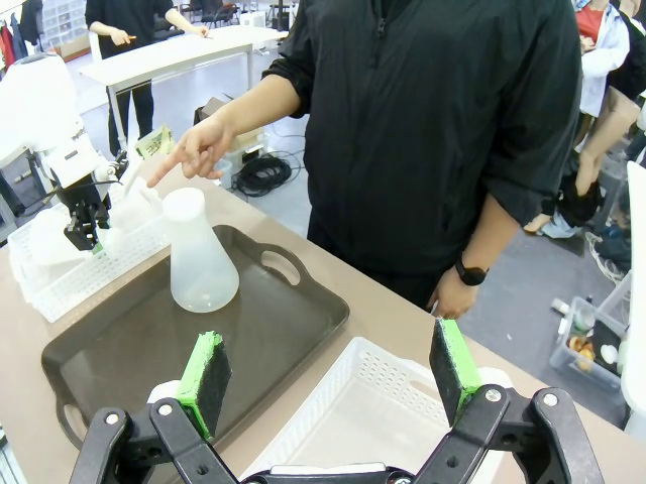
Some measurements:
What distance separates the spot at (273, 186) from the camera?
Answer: ~224.0 centimeters
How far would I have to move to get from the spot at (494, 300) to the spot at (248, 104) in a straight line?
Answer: ~156.0 centimeters
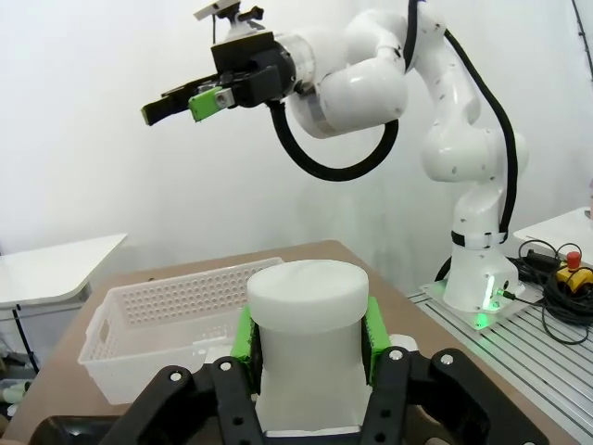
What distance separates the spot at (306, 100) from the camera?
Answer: ~47.3 centimeters
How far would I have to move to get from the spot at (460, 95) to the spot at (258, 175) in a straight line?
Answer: ~86.9 centimeters
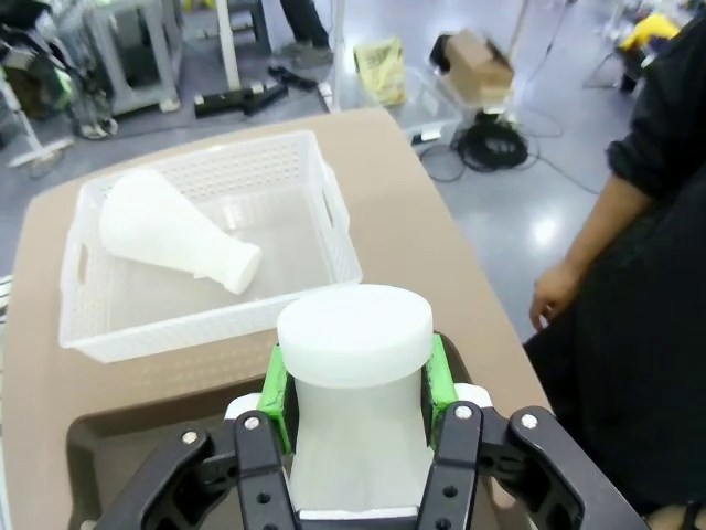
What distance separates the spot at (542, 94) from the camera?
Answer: ~221.3 centimeters
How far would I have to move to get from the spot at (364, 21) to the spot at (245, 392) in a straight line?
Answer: ~296.6 centimeters
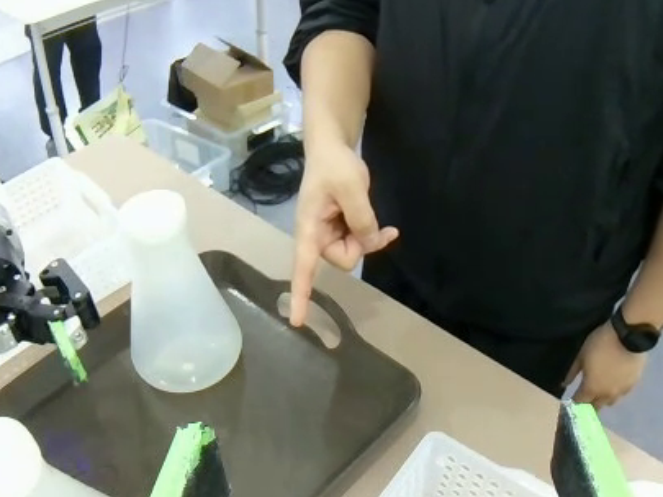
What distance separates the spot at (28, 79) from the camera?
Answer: ~322.9 centimeters
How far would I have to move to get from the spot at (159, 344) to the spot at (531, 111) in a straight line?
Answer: ~36.4 centimeters
